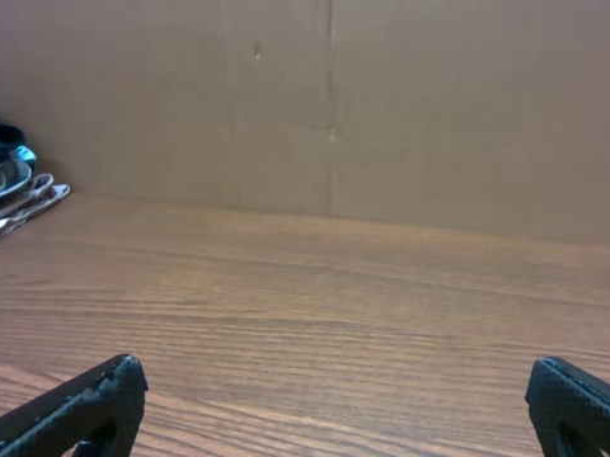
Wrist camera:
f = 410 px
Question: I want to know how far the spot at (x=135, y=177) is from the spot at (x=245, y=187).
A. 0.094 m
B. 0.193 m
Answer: B

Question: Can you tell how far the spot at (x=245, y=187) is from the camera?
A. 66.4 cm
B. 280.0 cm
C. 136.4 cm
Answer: A

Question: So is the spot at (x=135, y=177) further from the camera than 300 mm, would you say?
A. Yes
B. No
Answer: A

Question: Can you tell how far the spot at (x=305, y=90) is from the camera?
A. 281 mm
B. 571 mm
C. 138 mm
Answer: B

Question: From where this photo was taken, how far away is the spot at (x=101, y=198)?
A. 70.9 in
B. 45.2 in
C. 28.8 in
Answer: C

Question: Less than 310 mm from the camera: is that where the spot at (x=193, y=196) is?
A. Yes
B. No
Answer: B

